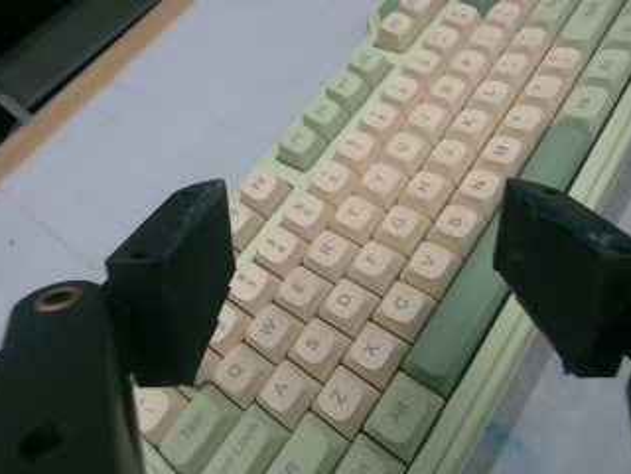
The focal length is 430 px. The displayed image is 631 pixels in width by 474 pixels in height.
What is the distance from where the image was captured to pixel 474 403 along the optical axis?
0.437 feet

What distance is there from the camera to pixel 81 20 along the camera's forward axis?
1425mm

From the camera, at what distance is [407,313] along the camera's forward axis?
14.6 centimetres

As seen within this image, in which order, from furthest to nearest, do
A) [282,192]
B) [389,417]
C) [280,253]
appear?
[282,192] > [280,253] > [389,417]

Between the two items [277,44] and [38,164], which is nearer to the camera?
[277,44]

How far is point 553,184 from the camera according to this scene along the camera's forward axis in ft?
0.506

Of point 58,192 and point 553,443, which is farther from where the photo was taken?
point 58,192

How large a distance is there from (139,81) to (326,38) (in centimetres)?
16.2

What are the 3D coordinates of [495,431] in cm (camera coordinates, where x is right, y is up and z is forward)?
(6.3, -6.8, 14.4)

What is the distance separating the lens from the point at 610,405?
136 millimetres

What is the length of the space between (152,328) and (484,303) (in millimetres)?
106

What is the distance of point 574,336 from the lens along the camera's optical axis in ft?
0.260

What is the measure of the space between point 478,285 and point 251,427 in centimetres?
9.1

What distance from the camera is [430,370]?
0.442 feet

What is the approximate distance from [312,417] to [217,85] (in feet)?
0.831

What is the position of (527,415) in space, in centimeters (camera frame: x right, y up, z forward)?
(7.4, -6.2, 14.3)

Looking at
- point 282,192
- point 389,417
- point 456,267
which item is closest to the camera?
point 389,417

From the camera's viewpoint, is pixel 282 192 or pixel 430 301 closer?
pixel 430 301

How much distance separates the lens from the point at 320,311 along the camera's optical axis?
0.529 feet

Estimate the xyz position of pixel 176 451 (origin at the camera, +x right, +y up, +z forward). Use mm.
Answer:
(-47, -73, 147)

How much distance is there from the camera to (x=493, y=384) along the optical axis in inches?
5.30

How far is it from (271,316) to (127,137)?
224 mm

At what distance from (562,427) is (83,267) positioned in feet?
0.844
